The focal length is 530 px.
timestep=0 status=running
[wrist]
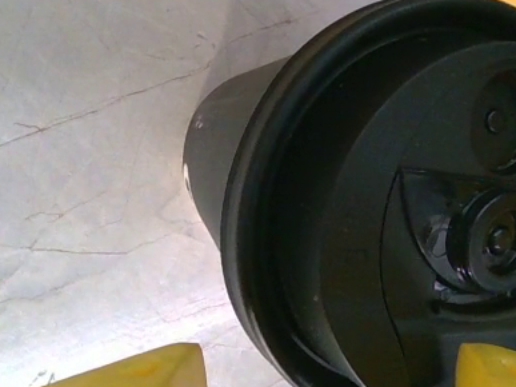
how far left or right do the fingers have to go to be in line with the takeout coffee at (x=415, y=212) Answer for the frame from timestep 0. Maybe 1.4 centimeters to the right.
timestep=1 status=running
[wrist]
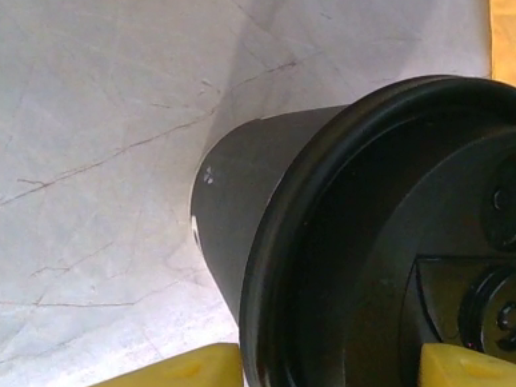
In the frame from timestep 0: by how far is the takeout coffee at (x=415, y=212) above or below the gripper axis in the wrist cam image Around 2.7 centimeters up, I think.
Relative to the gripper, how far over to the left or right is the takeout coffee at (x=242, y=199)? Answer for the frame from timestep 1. Close to 2.2 centimeters to the left.
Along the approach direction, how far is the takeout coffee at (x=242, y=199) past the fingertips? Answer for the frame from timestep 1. Estimated 4.8 centimeters.
